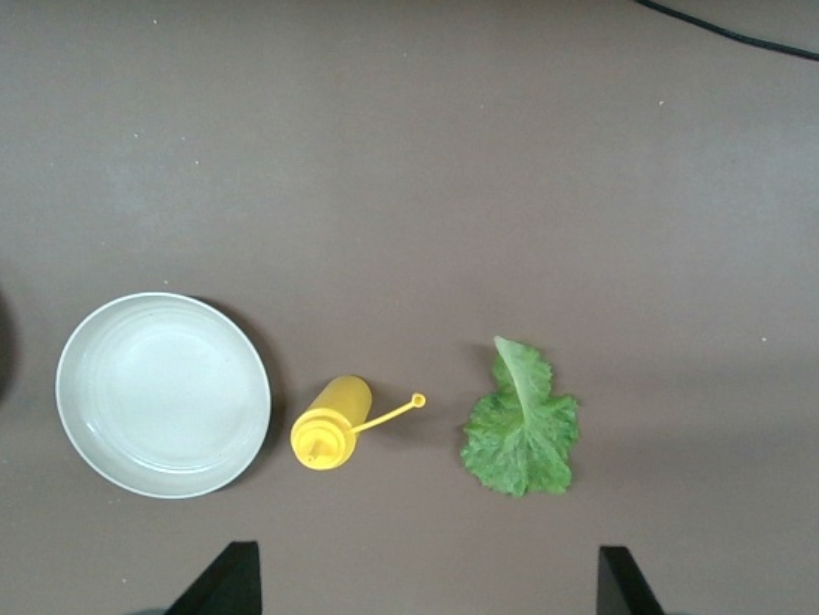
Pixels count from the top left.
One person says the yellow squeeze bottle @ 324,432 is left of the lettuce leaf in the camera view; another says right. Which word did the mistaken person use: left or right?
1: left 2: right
2
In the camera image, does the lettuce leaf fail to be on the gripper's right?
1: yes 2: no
2
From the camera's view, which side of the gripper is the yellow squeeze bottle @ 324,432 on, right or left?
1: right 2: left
2
